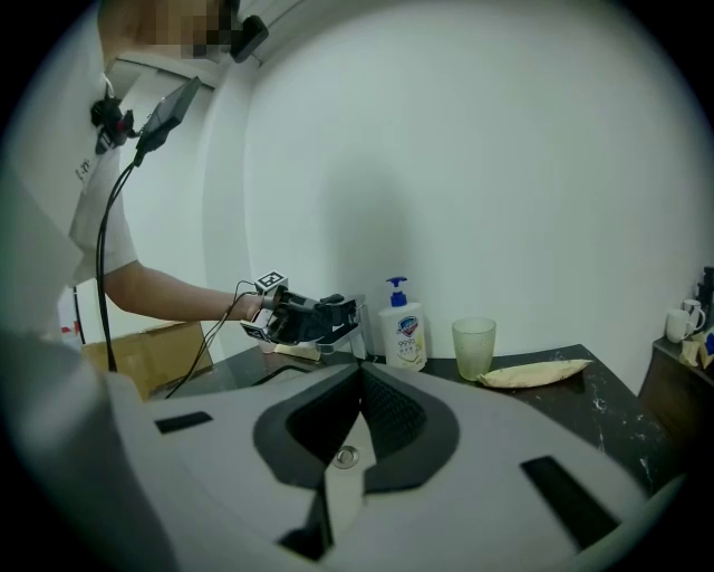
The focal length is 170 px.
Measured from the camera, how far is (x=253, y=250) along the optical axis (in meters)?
0.66

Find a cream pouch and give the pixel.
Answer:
(537, 375)

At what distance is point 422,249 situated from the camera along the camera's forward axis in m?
0.37

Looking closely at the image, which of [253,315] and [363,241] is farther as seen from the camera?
[363,241]

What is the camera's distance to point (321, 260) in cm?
50.1

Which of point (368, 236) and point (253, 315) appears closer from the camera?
point (253, 315)

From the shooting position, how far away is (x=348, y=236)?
452 millimetres

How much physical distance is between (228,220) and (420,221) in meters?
0.78

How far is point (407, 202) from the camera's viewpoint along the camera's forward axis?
14.57 inches

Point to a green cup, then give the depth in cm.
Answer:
[472, 346], 24.6 cm

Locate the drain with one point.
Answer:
[346,456]

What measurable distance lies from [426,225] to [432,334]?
0.855ft

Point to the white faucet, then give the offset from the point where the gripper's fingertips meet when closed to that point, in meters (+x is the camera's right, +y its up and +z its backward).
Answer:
(355,323), offset (-0.002, -0.037, -0.261)

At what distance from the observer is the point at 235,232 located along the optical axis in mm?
641

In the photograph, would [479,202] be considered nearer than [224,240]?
Yes

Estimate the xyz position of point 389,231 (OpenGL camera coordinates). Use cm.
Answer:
(7.5, 12.6, -40.0)

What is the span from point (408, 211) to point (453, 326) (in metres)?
0.27

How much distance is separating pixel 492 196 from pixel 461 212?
0.266ft

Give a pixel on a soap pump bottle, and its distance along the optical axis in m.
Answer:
[401, 325], 0.313 m

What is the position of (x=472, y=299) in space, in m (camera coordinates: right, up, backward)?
(0.252, -0.038, -0.333)

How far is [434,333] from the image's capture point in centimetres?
38.0

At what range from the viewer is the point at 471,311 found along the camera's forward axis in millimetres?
336
